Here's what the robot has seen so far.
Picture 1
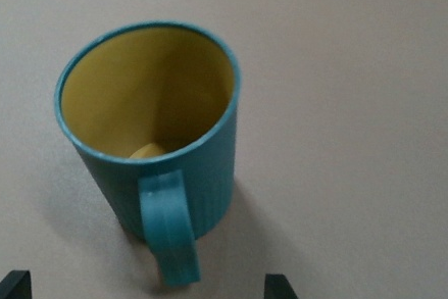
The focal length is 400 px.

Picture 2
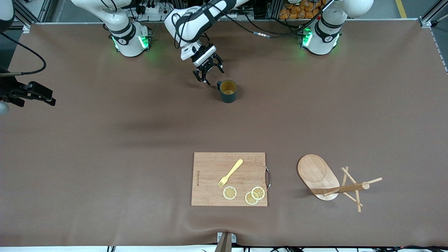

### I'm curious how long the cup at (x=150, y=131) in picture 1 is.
0.113m

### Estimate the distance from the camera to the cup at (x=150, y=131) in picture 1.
0.256m

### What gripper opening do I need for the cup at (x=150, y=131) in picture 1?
0.073m

